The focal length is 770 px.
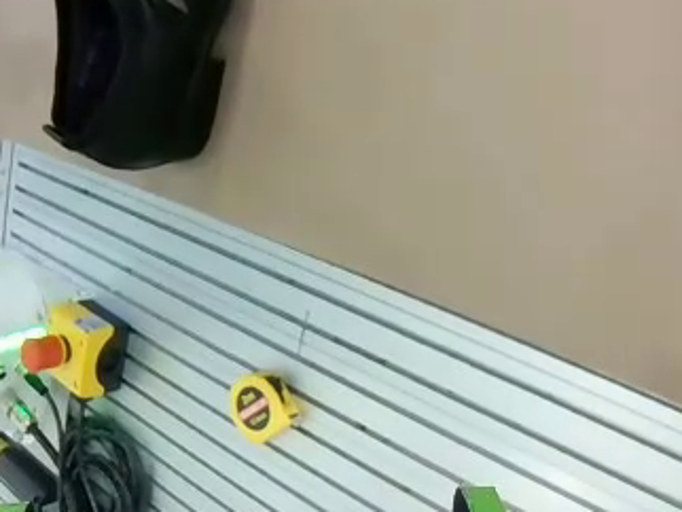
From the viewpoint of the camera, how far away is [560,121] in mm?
357

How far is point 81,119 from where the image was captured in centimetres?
45.1

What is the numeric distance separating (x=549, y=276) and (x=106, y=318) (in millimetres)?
532

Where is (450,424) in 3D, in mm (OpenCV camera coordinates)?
(83, 124, 564)

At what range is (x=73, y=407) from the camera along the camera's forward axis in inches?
32.01

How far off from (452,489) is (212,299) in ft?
0.915

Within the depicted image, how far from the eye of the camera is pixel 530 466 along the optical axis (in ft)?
1.733

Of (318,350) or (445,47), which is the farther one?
(318,350)

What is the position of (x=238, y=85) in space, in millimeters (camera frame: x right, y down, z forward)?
(-63, -107, 472)

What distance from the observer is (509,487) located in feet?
1.767

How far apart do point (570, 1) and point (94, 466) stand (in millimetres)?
692

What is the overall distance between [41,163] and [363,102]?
22.01 inches

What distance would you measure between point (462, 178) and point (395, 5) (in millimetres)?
101

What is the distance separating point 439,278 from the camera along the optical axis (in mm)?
404

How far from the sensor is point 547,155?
1.190 ft

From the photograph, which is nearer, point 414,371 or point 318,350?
point 414,371

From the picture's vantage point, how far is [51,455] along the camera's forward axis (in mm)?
829

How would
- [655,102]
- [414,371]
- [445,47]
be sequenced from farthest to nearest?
[414,371], [445,47], [655,102]

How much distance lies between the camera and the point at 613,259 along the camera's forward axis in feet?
1.146

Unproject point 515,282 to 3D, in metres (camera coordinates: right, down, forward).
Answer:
(0.088, 0.013, 0.380)

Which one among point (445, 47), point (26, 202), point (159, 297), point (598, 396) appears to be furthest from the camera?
point (26, 202)

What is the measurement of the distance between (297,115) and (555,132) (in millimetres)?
158
